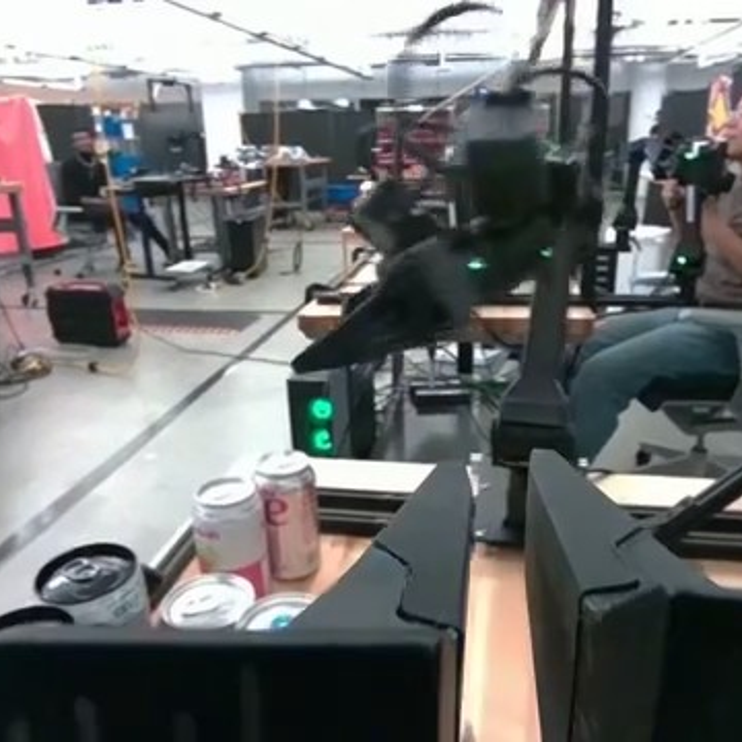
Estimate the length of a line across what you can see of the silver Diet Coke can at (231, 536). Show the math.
True span ~ 6.1 cm
Opposite edges: (197, 540), (265, 534)
Span in pixels = sqrt((265 - 197)**2 + (540 - 534)**2) = 68 px
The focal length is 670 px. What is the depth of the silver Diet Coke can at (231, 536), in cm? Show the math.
Distance = focal length * true span / span in pixels = 670 * 6.1 / 68 = 60.1 cm
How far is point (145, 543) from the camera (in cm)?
234.4
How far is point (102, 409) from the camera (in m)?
3.528
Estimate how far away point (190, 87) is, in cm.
511.8
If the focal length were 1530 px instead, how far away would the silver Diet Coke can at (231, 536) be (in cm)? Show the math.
Distance = focal length * true span / span in pixels = 1530 * 6.1 / 68 = 137.2 cm
